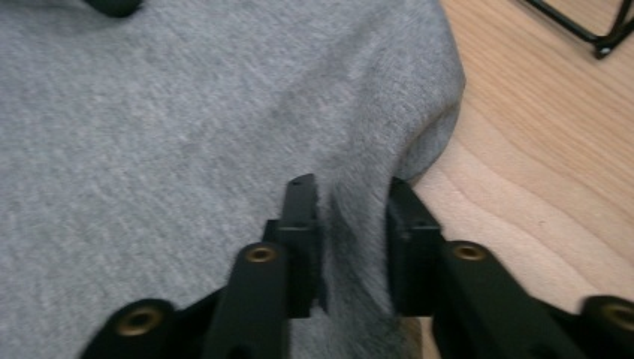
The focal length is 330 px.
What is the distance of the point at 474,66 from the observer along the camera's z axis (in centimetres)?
12.8

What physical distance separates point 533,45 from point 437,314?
120 millimetres

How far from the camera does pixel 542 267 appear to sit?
10.5cm

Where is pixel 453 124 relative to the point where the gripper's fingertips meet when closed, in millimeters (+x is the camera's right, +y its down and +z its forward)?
(42, -26, 7)

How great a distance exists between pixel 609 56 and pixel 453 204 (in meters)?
0.089

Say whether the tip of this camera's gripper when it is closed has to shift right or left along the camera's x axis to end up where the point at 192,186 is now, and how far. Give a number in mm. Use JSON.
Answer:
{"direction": "left", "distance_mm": 46}

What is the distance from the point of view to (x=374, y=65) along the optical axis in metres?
0.100

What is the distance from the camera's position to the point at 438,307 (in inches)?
2.63

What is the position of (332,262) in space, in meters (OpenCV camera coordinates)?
(0.004, 0.021, 0.083)

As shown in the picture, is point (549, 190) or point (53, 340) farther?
point (549, 190)

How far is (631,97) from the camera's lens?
0.121 meters

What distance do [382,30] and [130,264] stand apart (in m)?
0.107

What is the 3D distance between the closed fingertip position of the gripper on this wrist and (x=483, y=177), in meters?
0.051

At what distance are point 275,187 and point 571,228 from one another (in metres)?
0.099

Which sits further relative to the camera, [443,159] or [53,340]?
[443,159]

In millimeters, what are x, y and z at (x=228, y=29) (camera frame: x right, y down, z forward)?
(-33, -57, 123)

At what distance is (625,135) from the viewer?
0.116 meters

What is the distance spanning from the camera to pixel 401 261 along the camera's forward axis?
0.229 ft

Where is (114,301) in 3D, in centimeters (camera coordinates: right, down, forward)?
(-5.6, 3.4, 8.9)

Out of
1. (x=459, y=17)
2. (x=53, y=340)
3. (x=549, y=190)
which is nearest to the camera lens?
(x=53, y=340)

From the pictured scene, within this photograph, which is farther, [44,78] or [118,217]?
[44,78]

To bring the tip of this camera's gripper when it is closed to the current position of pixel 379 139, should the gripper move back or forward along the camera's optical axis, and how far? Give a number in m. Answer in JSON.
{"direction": "back", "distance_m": 0.029}

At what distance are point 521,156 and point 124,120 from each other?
0.139 metres

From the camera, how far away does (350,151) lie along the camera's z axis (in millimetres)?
89

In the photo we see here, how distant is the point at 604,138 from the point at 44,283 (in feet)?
0.618

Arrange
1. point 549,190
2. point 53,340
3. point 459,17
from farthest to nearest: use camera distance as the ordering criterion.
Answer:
point 459,17 → point 549,190 → point 53,340

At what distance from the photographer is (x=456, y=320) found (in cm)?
5.8
